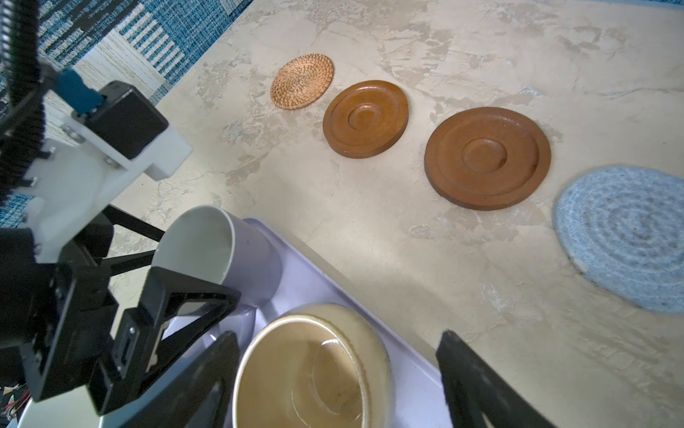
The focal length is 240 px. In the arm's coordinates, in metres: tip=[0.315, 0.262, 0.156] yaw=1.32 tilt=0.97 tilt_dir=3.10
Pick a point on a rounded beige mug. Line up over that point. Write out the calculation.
Rounded beige mug: pixel (314, 375)
Going straight down, the gripper lands at: (363, 345)
Error right in the image ≈ -0.058 m
Error up in the image ≈ -0.022 m
Image right, in the arm's axes = (cos(yaw), sin(yaw)) = (cos(1.32), sin(1.32)) = (0.248, 0.969)
Image up, in the arm's axes = (-sin(yaw), cos(yaw)) = (-0.969, 0.248)
Move = error right × image right + error up × image up = -0.058 × (0.248, 0.969) + (-0.022) × (-0.969, 0.248) = (0.007, -0.062) m
Goal = tip + move = (0.315, 0.262) + (0.007, -0.062) = (0.322, 0.200) m
Distance to move = √(0.007² + (-0.062)²) = 0.062 m
Lined up to begin with (within 0.02 m)? 0.062 ≥ 0.02, so no
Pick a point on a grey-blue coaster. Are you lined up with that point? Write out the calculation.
Grey-blue coaster: pixel (618, 214)
Going straight down, the gripper lands at: (363, 345)
Error right in the image ≈ 0.198 m
Error up in the image ≈ 0.084 m
Image right, in the arm's axes = (cos(yaw), sin(yaw)) = (cos(1.32), sin(1.32)) = (0.248, 0.969)
Image up, in the arm's axes = (-sin(yaw), cos(yaw)) = (-0.969, 0.248)
Move = error right × image right + error up × image up = 0.198 × (0.248, 0.969) + 0.084 × (-0.969, 0.248) = (-0.032, 0.213) m
Goal = tip + move = (0.315, 0.262) + (-0.032, 0.213) = (0.283, 0.475) m
Distance to move = √((-0.032)² + 0.213²) = 0.215 m
Lined up (within 0.02 m)? 0.215 ≥ 0.02, so no
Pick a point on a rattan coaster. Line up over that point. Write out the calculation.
Rattan coaster: pixel (302, 81)
Going straight down, the gripper lands at: (363, 345)
Error right in the image ≈ -0.088 m
Error up in the image ≈ 0.341 m
Image right, in the arm's axes = (cos(yaw), sin(yaw)) = (cos(1.32), sin(1.32)) = (0.248, 0.969)
Image up, in the arm's axes = (-sin(yaw), cos(yaw)) = (-0.969, 0.248)
Move = error right × image right + error up × image up = -0.088 × (0.248, 0.969) + 0.341 × (-0.969, 0.248) = (-0.352, -0.001) m
Goal = tip + move = (0.315, 0.262) + (-0.352, -0.001) = (-0.037, 0.261) m
Distance to move = √((-0.352)² + (-0.001)²) = 0.352 m
Lined up to begin with (within 0.02 m)? 0.352 ≥ 0.02, so no
